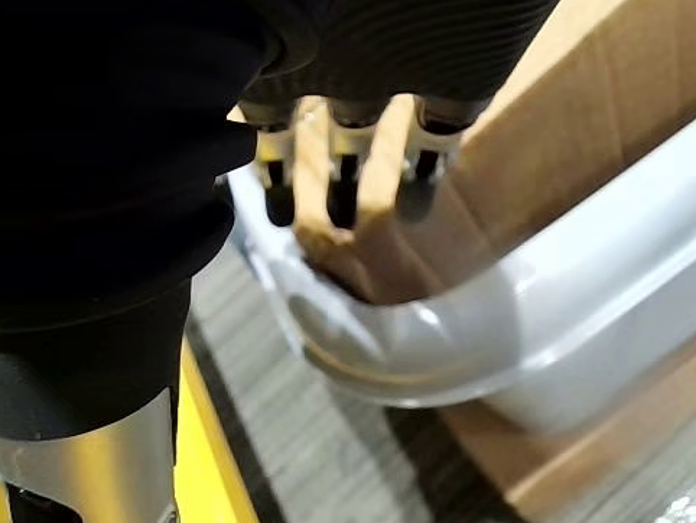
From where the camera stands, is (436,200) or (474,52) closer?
(474,52)

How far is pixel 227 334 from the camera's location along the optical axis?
79.1 centimetres

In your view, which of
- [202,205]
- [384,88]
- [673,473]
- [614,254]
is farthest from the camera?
[673,473]

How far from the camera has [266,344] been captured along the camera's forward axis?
0.753 metres

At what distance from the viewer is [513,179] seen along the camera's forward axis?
177mm

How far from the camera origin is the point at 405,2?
65mm

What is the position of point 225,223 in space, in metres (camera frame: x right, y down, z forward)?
(-0.019, -0.006, 0.069)

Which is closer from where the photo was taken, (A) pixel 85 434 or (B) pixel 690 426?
(A) pixel 85 434

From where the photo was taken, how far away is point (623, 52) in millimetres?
162

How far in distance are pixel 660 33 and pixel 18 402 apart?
214 millimetres

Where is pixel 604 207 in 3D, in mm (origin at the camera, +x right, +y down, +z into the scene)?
(80, -17, 148)

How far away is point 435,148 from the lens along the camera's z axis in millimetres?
123

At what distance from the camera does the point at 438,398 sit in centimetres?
15.2

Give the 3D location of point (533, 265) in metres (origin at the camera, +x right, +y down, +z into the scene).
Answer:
(0.058, 0.001, 0.145)

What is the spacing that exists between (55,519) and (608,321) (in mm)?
159

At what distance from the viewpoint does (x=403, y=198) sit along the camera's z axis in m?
0.138

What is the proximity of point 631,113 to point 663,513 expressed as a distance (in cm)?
47.3

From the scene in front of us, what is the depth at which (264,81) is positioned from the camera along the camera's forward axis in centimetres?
8.3

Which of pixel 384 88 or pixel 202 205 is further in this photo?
pixel 384 88

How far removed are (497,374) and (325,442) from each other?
1.762ft

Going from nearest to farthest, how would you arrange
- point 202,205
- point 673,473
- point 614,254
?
point 202,205
point 614,254
point 673,473

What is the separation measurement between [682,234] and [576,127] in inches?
2.11

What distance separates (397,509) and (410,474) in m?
0.044
